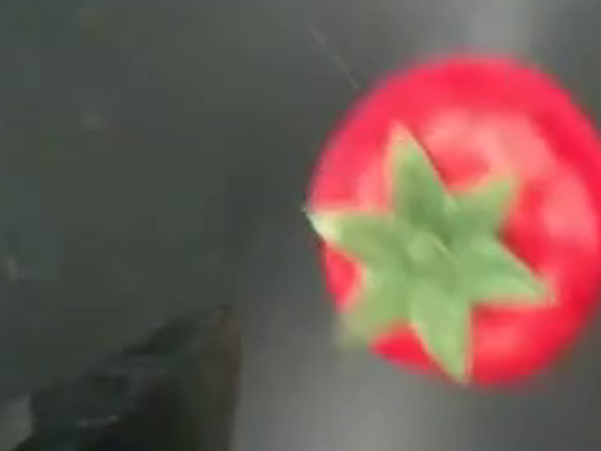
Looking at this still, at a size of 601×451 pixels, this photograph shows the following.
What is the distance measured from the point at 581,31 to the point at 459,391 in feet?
0.339

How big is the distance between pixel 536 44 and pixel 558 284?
77 millimetres

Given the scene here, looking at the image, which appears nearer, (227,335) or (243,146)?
(227,335)

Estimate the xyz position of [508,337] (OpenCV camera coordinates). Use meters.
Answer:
(0.042, 0.023, 0.163)

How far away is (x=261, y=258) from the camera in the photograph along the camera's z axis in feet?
0.742

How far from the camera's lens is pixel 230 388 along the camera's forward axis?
0.103 metres

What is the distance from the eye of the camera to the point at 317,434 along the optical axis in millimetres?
235

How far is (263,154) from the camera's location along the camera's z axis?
0.221m

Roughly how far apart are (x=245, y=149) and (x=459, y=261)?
0.085 metres

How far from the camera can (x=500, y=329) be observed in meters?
0.162

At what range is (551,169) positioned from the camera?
156 millimetres

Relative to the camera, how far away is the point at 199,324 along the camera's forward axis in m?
0.098

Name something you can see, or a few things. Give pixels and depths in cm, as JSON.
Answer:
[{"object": "tomato", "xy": [467, 217], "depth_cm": 15.1}]

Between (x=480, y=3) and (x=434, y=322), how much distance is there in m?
0.093

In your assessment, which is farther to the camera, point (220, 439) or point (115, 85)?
point (115, 85)

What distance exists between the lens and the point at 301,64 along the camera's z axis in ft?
0.706

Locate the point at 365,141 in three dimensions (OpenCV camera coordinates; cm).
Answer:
(1.3, -1.7, 16.5)

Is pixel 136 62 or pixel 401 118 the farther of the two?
pixel 136 62
